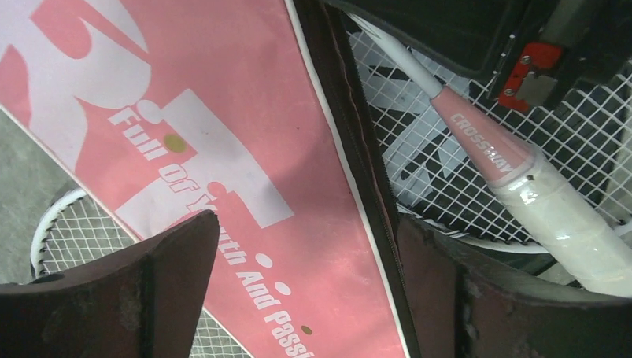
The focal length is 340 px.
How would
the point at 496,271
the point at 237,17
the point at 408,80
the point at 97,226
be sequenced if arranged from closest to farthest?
the point at 496,271 < the point at 237,17 < the point at 408,80 < the point at 97,226

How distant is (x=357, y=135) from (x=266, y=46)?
5.7cm

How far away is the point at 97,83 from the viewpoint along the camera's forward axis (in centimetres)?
16.1

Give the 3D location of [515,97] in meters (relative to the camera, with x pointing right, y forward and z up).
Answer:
(0.052, 0.087, 0.021)

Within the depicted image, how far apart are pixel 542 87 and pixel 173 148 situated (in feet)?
0.522

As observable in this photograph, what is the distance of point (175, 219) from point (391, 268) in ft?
0.420

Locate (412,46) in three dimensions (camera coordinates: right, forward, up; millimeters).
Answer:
(32, 110, 43)

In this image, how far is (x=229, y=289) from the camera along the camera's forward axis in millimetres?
226

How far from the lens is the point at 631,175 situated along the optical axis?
21.2 cm

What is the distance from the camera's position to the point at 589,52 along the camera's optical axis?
0.235ft

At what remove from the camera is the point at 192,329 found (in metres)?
0.120

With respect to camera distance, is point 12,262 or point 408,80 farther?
point 12,262

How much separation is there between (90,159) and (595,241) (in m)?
0.243

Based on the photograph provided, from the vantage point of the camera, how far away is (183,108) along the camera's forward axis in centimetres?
16.1

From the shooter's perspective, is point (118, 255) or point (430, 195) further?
point (430, 195)

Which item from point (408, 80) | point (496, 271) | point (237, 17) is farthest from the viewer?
point (408, 80)

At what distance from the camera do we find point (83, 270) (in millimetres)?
84

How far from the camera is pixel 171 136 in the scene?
17.1 centimetres

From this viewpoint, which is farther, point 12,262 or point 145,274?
point 12,262

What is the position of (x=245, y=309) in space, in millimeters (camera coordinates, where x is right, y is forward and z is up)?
(-48, 232, -89)

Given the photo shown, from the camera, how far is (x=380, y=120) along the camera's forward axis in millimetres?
209

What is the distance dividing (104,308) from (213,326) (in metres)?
0.233

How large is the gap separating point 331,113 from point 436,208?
4.50 inches
